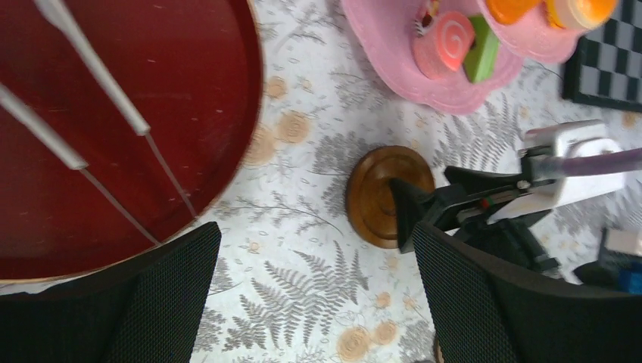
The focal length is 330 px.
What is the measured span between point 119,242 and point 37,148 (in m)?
0.086

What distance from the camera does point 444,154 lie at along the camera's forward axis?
37.8cm

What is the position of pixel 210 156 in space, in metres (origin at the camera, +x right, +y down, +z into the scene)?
(-0.094, -0.024, 0.272)

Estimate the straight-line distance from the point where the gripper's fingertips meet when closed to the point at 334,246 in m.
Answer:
0.188

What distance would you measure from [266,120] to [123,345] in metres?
0.237

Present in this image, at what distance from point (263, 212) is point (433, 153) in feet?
0.670

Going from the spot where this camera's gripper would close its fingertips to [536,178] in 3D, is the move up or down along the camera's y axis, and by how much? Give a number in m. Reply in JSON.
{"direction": "up", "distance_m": 0.022}

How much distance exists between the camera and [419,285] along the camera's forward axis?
380mm

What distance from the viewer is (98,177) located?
24.2 centimetres

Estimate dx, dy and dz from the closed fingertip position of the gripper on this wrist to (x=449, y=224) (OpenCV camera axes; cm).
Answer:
(10.0, 1.2, 10.2)

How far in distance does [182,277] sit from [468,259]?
0.300ft

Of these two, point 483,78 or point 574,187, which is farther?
point 483,78

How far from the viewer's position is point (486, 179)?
286 mm

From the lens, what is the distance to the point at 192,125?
0.265 metres

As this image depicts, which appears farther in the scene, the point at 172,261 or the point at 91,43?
the point at 91,43

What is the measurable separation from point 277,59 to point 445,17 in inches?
6.69

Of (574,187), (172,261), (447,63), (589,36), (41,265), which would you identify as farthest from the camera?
(589,36)

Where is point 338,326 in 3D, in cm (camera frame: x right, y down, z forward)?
(1.6, 14.9, 34.1)

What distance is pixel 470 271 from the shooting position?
0.093m

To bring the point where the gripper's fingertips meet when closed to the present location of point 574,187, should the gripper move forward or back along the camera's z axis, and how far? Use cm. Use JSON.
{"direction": "forward", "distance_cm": 3.0}

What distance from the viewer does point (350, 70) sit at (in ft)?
1.055

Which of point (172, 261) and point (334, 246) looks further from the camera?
point (334, 246)

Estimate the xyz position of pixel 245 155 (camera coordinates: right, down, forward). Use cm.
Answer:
(-6.2, -2.4, 26.3)

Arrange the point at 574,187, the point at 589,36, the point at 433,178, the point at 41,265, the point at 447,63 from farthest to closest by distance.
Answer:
the point at 589,36 > the point at 433,178 > the point at 447,63 > the point at 41,265 > the point at 574,187

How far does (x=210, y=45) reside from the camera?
266 mm

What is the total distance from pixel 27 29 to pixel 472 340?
12.35 inches

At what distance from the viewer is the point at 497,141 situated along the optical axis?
410mm
